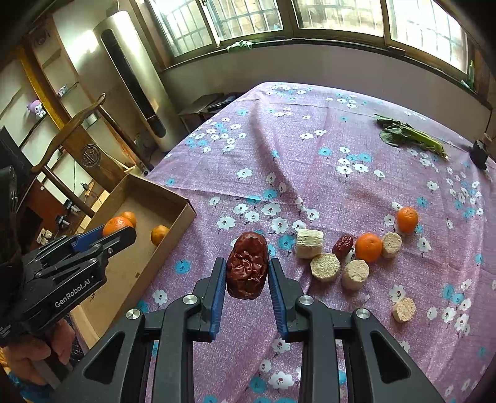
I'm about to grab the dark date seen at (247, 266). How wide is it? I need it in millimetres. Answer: 25 millimetres.
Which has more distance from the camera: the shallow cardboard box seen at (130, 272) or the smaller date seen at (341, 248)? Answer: The shallow cardboard box.
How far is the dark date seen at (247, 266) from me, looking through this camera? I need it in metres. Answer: 0.113 metres.
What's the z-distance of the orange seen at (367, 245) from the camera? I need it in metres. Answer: 0.178 metres.
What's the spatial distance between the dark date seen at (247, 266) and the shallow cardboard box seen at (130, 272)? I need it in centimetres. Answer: 25.2 centimetres.
